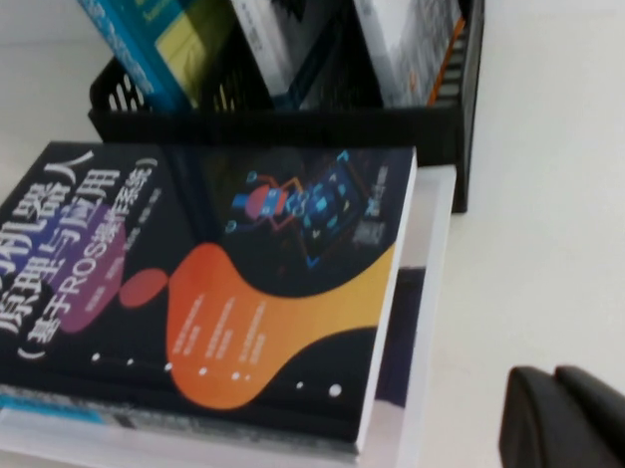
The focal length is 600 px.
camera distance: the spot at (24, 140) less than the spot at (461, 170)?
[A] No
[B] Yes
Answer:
A
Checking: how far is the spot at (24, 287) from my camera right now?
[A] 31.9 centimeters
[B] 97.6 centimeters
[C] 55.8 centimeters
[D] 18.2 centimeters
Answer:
A
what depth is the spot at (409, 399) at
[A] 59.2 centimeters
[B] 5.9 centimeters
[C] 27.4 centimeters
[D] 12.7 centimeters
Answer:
C
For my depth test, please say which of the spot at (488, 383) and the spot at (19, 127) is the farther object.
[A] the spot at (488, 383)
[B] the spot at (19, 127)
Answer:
B
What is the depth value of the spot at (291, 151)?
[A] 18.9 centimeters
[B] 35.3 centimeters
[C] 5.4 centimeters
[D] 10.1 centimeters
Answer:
B
